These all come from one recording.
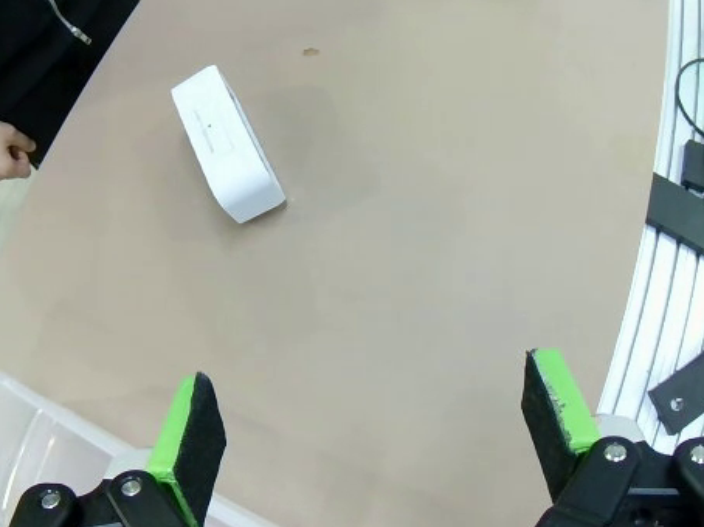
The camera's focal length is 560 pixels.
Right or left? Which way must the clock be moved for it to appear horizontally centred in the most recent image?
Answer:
right
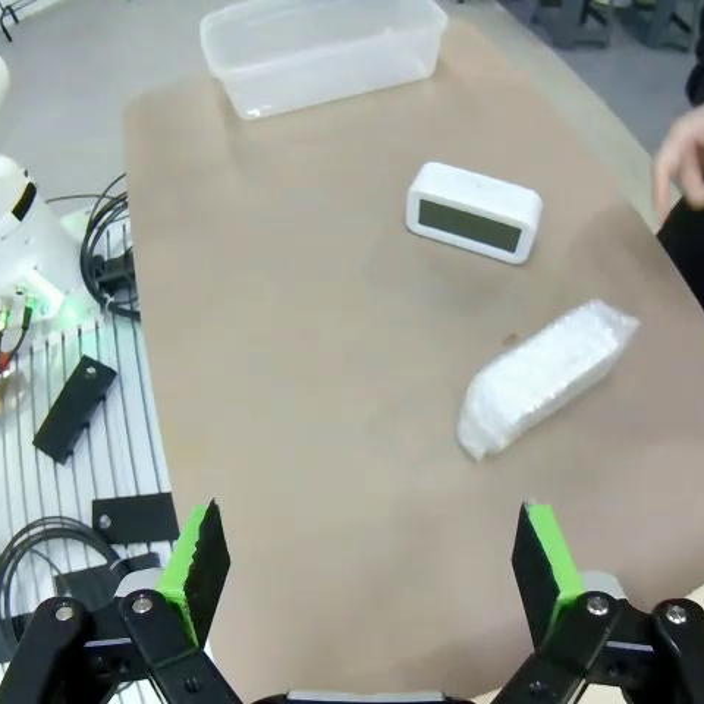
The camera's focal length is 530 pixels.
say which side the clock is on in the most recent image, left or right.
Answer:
right
